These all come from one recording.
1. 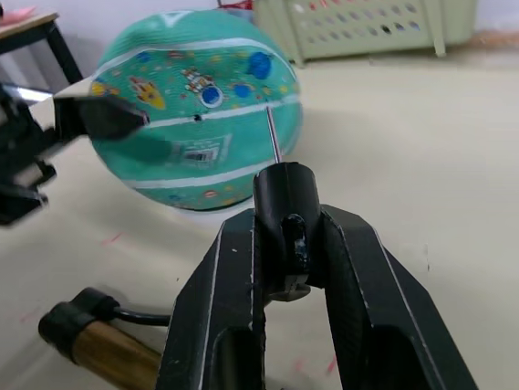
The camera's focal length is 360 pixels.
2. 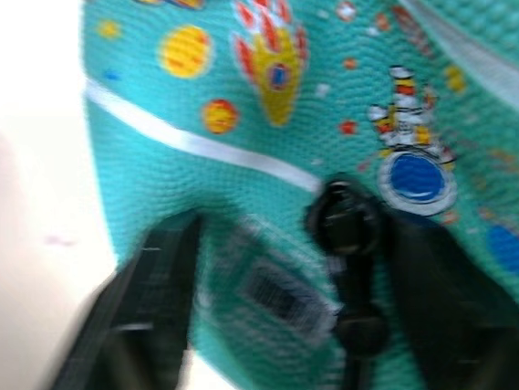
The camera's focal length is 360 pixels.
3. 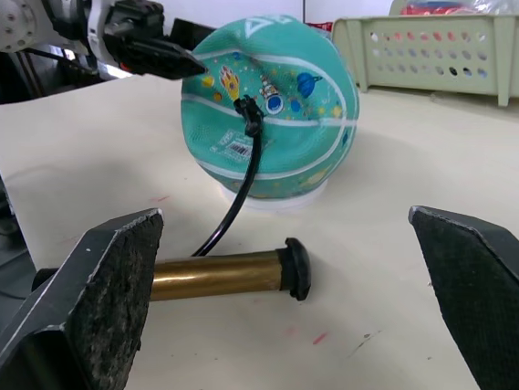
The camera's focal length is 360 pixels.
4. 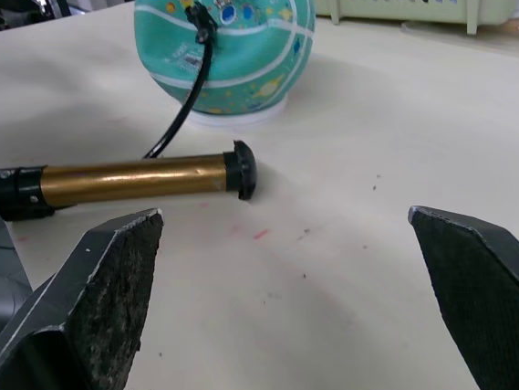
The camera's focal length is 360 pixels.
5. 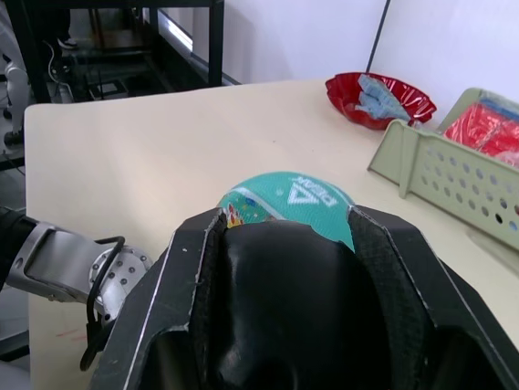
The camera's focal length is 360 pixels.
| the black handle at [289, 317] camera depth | 67 mm. |
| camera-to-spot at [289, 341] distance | 65 mm. |
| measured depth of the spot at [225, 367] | 64 mm. |
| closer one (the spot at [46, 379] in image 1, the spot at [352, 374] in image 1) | The spot at [352, 374] in image 1. |
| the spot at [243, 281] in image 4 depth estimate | 218 mm. |
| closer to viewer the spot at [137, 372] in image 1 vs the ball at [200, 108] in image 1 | The spot at [137, 372] in image 1. |
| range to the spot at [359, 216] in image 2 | 95 mm. |
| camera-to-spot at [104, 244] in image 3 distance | 70 mm. |
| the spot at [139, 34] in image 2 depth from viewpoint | 92 mm. |
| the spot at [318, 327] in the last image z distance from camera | 67 mm. |
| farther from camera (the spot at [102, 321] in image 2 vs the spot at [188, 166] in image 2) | The spot at [188, 166] in image 2. |
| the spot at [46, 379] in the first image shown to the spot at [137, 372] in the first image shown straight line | 79 mm. |
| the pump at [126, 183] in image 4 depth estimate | 256 mm. |
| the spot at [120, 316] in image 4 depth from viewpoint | 71 mm. |
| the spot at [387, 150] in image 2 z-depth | 95 mm. |
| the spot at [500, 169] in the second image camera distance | 75 mm. |
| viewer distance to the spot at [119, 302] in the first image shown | 264 mm. |
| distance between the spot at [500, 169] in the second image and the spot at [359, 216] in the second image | 33 mm. |
